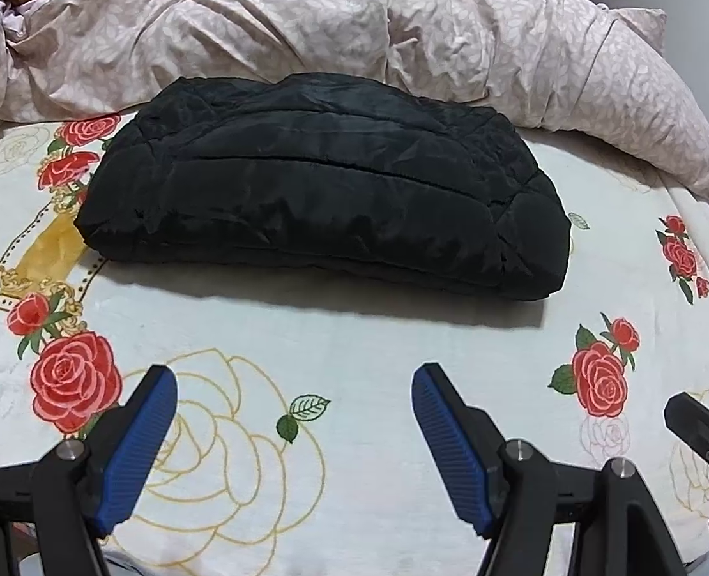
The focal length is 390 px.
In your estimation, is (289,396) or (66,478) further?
(289,396)

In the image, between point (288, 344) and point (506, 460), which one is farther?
point (288, 344)

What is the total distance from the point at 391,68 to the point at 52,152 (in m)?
0.559

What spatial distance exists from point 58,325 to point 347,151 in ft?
1.045

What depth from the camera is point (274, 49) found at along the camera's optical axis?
513 millimetres

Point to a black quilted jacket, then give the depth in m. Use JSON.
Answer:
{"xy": [324, 184], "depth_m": 0.318}

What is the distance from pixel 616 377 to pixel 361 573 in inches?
13.19

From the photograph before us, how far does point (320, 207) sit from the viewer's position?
0.314 metres

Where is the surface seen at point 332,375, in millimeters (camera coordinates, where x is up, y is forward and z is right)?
(-74, 326, -17)

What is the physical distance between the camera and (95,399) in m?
0.267

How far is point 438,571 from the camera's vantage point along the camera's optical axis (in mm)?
240

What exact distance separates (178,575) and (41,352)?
233 mm

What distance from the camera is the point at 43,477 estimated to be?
0.179ft

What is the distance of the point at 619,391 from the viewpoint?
14.11 inches

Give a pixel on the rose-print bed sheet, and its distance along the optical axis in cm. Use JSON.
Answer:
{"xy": [362, 338], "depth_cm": 35.3}

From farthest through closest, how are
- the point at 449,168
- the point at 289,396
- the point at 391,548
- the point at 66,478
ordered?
1. the point at 449,168
2. the point at 289,396
3. the point at 391,548
4. the point at 66,478

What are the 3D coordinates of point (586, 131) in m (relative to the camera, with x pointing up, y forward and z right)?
(0.282, 0.610, 0.454)

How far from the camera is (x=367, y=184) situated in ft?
1.060

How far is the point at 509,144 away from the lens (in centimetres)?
42.1

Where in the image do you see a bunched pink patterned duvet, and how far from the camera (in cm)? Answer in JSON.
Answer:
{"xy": [331, 18], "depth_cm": 49.6}
